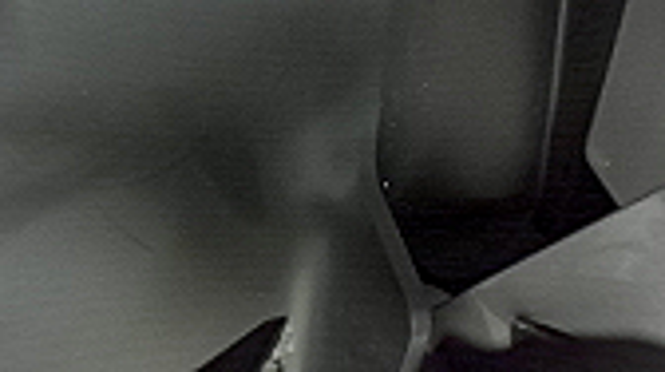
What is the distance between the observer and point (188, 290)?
0.14 meters

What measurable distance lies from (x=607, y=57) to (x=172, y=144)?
27.7cm

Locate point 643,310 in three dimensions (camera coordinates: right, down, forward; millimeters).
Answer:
(103, 37, 115)

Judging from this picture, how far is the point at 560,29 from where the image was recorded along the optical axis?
24.8 cm

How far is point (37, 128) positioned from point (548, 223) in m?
0.31

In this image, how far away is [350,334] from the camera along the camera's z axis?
161 millimetres

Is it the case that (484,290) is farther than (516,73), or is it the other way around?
(516,73)

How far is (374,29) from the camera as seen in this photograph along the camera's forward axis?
14.3 cm

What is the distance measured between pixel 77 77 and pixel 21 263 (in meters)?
0.06

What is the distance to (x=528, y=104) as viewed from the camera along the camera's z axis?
0.825 feet

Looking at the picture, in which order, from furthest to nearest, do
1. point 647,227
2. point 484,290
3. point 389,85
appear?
point 389,85
point 484,290
point 647,227

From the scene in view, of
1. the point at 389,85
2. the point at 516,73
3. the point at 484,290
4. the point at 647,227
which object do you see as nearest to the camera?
the point at 647,227

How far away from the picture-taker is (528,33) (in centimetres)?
23.7

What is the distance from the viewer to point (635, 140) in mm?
284

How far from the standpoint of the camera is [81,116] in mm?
106

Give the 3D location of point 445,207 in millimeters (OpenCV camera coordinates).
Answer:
(79, 8, 239)

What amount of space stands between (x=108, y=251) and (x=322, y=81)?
0.10 meters

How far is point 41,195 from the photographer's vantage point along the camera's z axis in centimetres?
10.7

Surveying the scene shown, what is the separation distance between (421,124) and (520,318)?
0.386 feet

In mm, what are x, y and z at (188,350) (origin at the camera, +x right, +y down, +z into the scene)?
(-56, 62, 142)

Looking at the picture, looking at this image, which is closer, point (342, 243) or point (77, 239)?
point (77, 239)

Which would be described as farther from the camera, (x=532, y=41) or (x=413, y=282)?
(x=532, y=41)

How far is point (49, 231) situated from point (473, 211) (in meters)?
0.24
